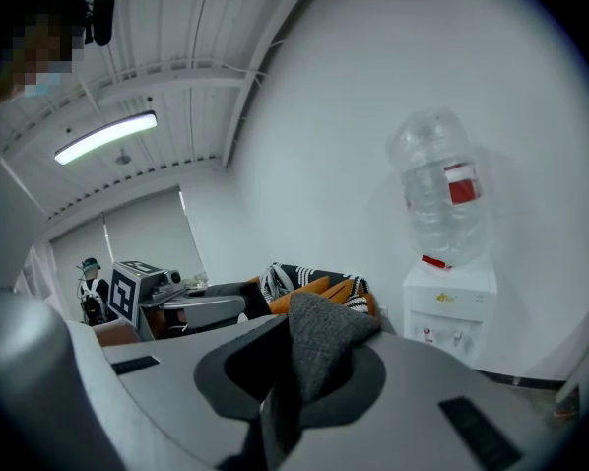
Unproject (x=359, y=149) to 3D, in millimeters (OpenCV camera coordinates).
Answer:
(349, -463, 695)

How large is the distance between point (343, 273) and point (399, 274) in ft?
1.416

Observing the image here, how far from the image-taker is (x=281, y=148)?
1260 mm

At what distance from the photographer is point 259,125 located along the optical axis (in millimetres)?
1440

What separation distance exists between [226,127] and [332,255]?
7.891 feet

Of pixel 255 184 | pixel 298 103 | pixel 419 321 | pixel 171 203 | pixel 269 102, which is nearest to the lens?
pixel 419 321

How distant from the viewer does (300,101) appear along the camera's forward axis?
0.889m

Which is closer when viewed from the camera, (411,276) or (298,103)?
(411,276)

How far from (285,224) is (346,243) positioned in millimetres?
774

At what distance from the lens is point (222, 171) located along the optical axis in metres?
2.650

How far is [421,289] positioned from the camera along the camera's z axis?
35.8 centimetres

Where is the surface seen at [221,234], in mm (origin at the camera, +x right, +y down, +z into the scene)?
(-1331, -32, 2528)

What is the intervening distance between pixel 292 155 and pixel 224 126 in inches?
63.18

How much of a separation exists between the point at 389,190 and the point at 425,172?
349 millimetres

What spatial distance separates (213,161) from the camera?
2555 mm

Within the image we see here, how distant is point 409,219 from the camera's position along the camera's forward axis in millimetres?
434

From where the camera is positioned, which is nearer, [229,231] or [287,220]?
[287,220]

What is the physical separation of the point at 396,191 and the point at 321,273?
86.4cm

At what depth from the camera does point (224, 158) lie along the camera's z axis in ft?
7.997

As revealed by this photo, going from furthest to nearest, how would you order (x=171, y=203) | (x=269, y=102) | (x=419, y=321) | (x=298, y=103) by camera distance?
(x=171, y=203)
(x=269, y=102)
(x=298, y=103)
(x=419, y=321)

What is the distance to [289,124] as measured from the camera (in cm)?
106.9

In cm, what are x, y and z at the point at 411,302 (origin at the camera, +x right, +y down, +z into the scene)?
(39.0, 22.3, 39.1)

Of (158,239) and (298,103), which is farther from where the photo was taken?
(158,239)
